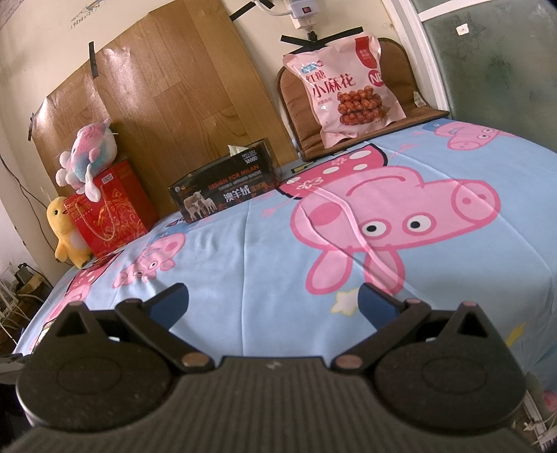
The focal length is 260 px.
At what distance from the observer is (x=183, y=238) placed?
0.42 meters

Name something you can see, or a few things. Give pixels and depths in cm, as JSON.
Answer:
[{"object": "brown seat cushion", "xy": [410, 108], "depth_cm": 54.1}]

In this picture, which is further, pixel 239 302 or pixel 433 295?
pixel 239 302

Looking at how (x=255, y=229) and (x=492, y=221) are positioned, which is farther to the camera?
(x=255, y=229)

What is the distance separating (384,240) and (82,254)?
762mm

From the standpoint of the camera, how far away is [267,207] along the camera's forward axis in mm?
383

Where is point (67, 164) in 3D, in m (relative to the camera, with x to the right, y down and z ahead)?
(-0.550, -0.158, 0.528)

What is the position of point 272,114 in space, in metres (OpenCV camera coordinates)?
(0.004, -0.263, 0.591)

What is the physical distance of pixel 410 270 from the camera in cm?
17.4

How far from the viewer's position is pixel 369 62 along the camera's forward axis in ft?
1.51

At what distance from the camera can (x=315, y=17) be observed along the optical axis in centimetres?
48.6

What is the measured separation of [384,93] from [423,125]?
119 mm

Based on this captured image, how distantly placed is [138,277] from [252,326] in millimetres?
249

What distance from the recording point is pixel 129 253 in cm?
47.7

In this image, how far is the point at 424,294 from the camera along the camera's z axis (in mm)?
151

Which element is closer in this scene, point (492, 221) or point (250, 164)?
point (492, 221)

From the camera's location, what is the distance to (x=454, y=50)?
365 mm

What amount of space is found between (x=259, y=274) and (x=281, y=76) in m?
0.50
